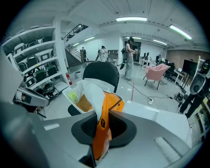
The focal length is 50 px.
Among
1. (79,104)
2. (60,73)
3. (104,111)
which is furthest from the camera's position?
(60,73)

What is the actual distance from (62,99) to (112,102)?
149.6 cm

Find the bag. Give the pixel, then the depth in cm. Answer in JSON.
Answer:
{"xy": [102, 131], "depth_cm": 7.7}

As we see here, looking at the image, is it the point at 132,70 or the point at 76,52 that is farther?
the point at 76,52

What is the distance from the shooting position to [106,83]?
1.67 metres

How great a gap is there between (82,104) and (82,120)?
434 mm

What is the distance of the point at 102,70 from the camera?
471 millimetres

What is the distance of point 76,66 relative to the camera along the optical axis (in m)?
3.50

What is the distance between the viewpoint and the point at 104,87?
407mm

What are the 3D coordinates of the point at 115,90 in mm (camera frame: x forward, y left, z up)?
(415, -86, -44)

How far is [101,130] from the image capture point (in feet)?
0.25

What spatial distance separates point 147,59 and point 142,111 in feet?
10.90

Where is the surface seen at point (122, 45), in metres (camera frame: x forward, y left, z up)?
(3.722, -1.603, 3.723)

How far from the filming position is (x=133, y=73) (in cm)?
244.6

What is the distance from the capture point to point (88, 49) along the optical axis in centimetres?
429.9

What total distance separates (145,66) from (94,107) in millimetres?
4225

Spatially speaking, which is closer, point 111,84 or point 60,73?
point 111,84

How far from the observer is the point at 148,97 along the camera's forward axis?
102.1 cm
